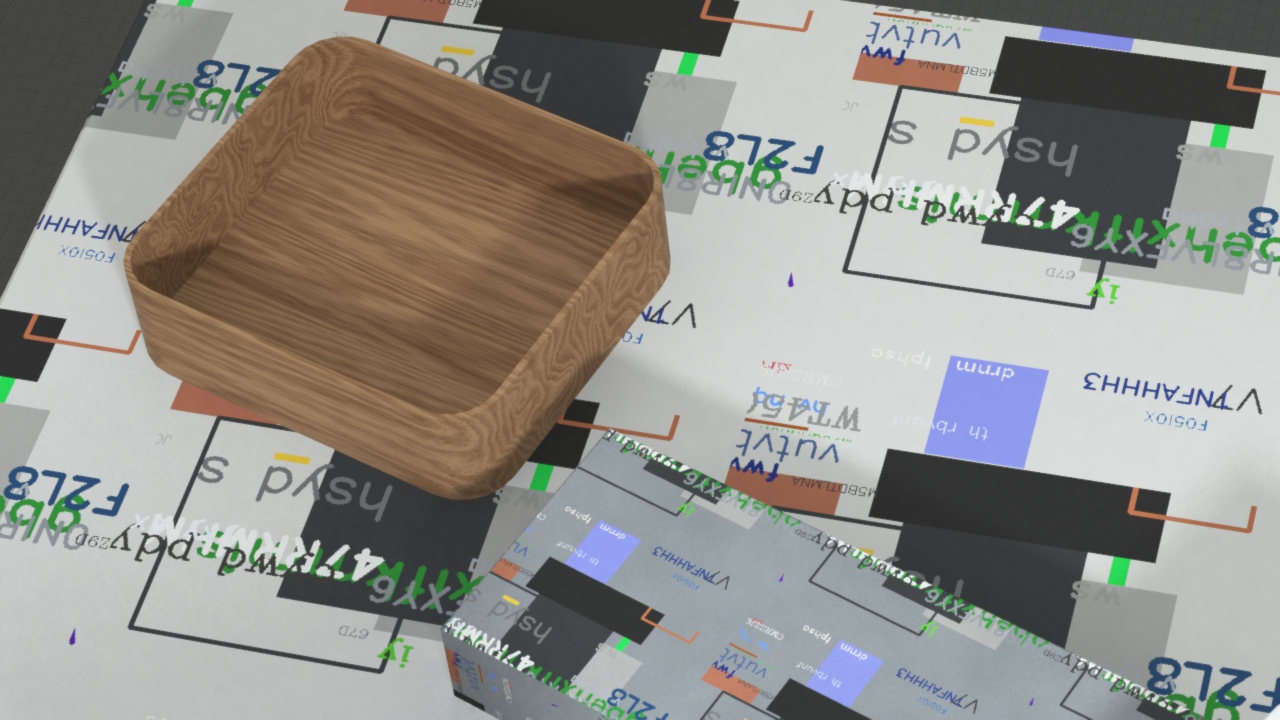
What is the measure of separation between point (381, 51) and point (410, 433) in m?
0.14

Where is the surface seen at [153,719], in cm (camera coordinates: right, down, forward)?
(-13.5, 10.0, 106.2)

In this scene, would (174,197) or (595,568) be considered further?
(174,197)

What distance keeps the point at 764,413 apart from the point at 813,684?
12.5cm

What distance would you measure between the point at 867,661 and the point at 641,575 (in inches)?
2.69

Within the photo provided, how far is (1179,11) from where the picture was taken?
2.26m

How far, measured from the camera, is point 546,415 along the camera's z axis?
1.11m

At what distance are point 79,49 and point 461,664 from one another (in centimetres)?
133.1

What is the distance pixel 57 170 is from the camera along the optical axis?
2249 mm

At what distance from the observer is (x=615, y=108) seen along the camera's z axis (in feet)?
3.93

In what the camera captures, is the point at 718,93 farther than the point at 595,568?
Yes

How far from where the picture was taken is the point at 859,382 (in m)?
1.12

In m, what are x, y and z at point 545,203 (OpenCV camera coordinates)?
(-0.029, -0.048, 1.170)

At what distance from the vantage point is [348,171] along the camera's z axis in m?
1.19

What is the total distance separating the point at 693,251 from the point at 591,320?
57 mm

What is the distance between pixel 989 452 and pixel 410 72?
21.8cm

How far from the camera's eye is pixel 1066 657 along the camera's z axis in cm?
101.0

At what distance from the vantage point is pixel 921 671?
1.01 m

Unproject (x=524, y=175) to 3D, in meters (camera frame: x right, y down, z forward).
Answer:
(-0.036, -0.057, 1.176)

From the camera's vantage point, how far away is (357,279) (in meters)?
1.16

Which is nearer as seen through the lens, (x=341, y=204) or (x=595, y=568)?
(x=595, y=568)
